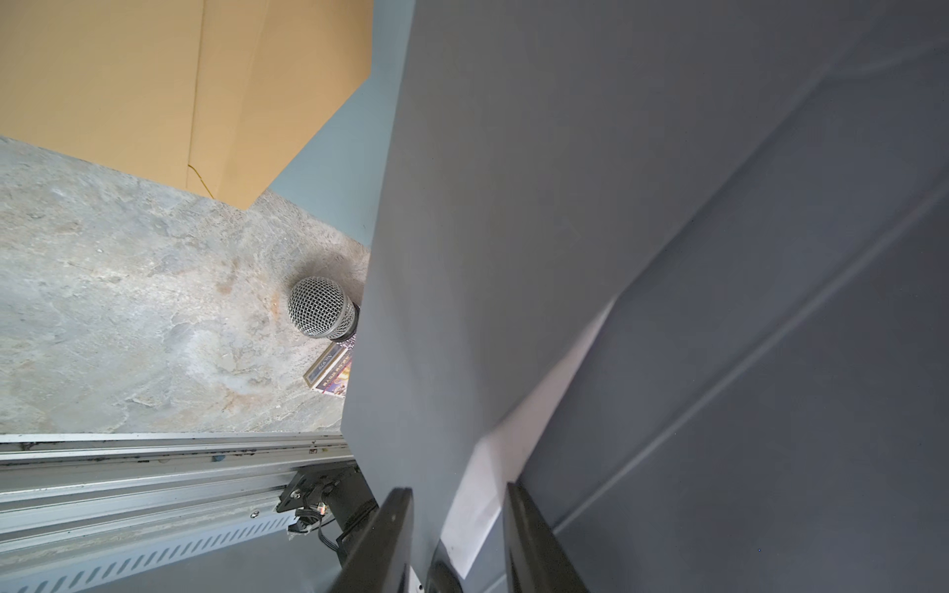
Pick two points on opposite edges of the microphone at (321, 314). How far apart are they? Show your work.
Actual size ~ 4.6 cm
Endpoints: (317, 337), (329, 280)
Apparent size = sqrt((329 - 317)**2 + (337 - 280)**2) = 58 px
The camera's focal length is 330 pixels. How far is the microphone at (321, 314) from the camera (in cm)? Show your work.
Distance = focal length * actual size / apparent size = 330 * 4.6 / 58 = 26.2 cm
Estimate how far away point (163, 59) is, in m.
0.165
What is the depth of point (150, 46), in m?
0.160
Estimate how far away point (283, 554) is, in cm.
53.1
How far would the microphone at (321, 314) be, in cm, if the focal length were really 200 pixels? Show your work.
Distance = focal length * actual size / apparent size = 200 * 4.6 / 58 = 15.9 cm
